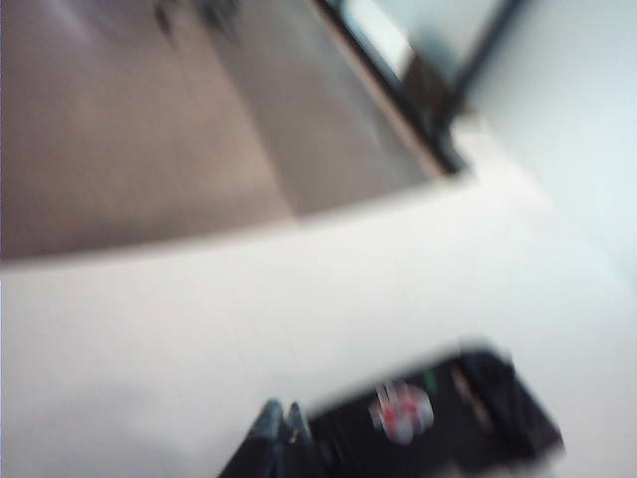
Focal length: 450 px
> Work out how far the remote control located at (438,418) is from point (321,22). Roughly is fine.
2.1 m
> quick check: the remote control located at (438,418) or point (434,174) closer to cam?
The remote control located at (438,418)
> Going by depth from the camera, is point (237,401) the nearer one relative to point (321,22)? True or false?
True
> Which is closer to where the photo was taken from, point (297,121) or point (564,118)?
Point (564,118)
> Work out how far point (85,112) is from point (155,50). Roughly is fine.
0.4 m
